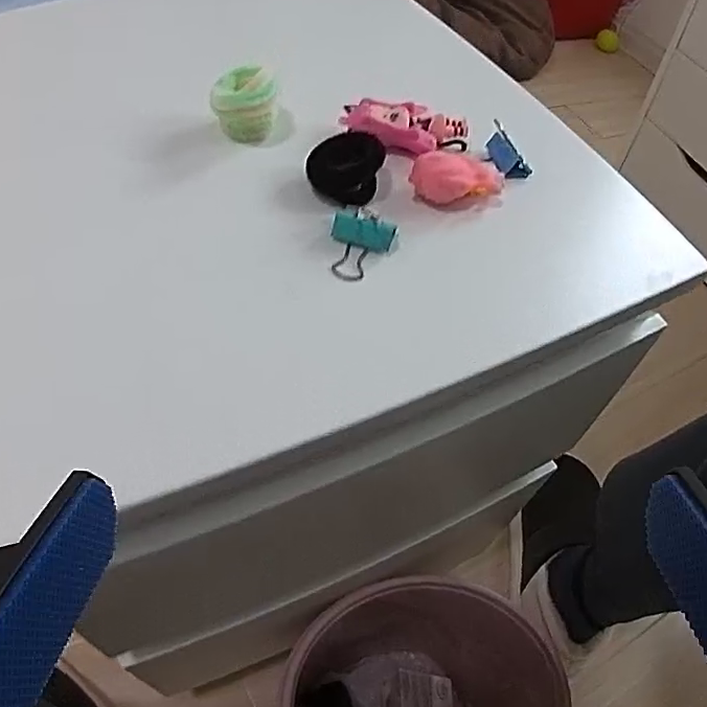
If I'm looking through this camera, how far away is the white table at x=126, y=264 in cm? Leave out the unit.
24.4
Find a blue clip. Give the pixel, then the depth in cm.
x=509, y=154, 31.9 cm
Locate a teal binder clip and estimate the distance from the camera (cm).
x=363, y=237, 26.7 cm
depth of the green cup at x=246, y=104
Answer in cm. Leave out the unit.
28.3
